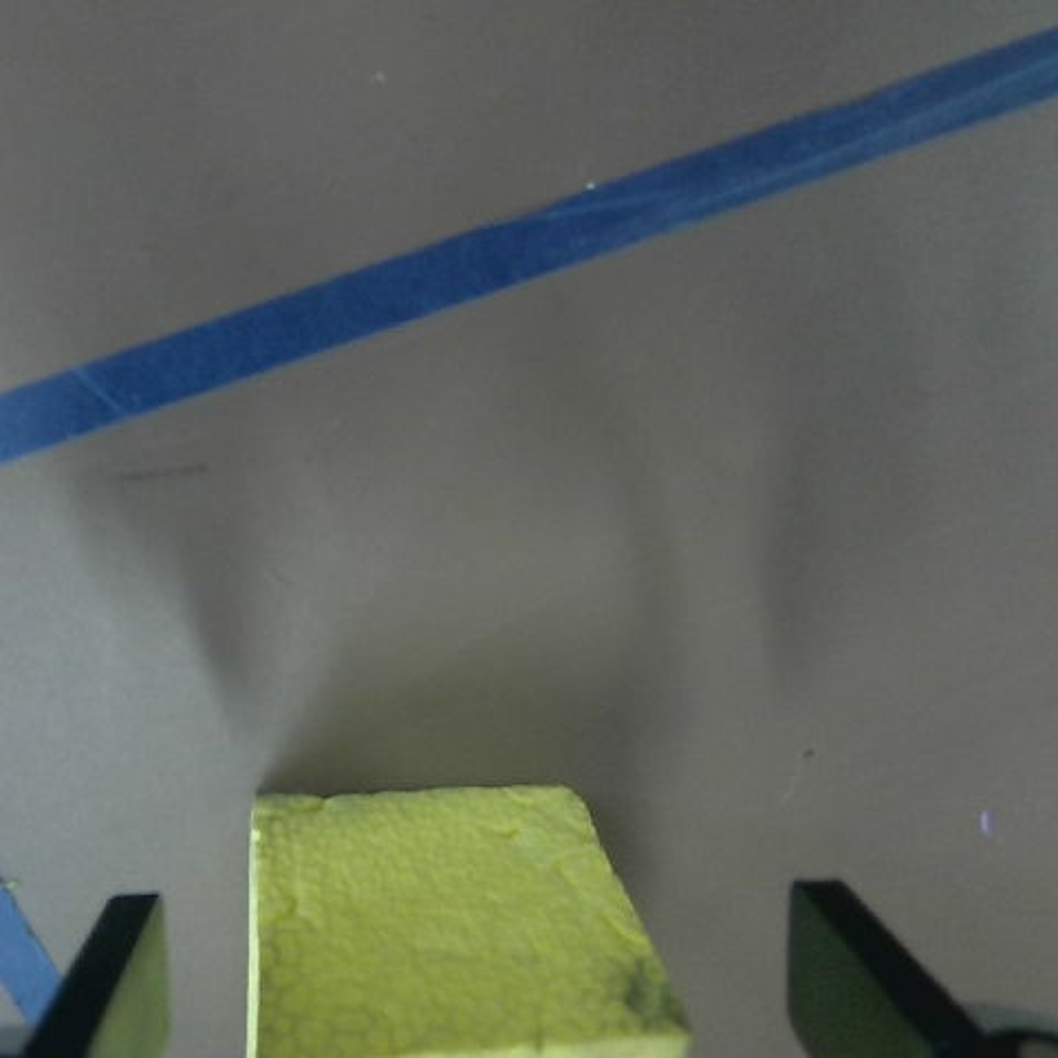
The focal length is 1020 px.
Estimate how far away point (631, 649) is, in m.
0.184
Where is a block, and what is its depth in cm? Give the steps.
Pixel: (435, 924)
Opposite edges: (252, 922), (640, 922)
Apparent size = 640 - 252 = 388 px
Physical size ≈ 5.9 cm
Distance = focal length × physical size / apparent size = 1020 × 5.9 / 388 = 15.5 cm
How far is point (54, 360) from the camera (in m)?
0.153
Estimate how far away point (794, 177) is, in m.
0.158
